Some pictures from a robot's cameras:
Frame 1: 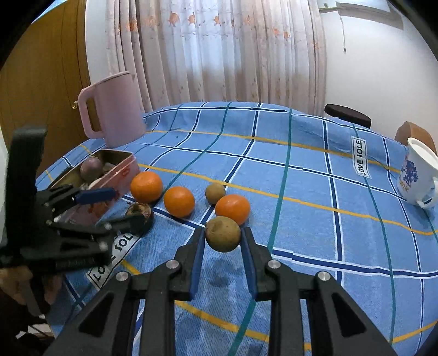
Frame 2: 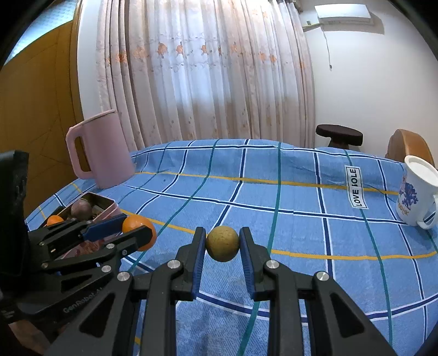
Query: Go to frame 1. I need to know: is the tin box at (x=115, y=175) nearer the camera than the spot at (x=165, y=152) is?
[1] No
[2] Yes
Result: 2
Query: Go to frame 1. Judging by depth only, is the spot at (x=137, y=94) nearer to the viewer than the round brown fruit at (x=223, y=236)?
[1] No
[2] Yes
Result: 1
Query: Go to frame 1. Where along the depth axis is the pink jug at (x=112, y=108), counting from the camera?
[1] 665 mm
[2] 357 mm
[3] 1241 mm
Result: 2
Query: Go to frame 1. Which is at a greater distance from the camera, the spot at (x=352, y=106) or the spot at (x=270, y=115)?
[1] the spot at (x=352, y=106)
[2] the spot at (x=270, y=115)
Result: 1
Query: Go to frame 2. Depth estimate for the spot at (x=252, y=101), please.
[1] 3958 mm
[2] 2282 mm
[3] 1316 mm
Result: 3
